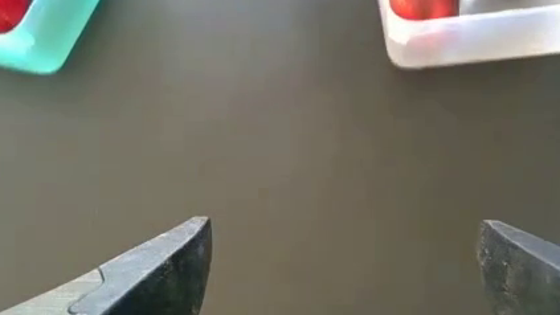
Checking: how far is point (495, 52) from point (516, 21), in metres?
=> 0.033 metres
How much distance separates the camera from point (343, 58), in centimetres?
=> 39.2 centimetres
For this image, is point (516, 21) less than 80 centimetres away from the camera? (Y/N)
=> Y
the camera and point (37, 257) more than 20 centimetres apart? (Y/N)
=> Y
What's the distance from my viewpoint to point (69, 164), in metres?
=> 0.383 metres
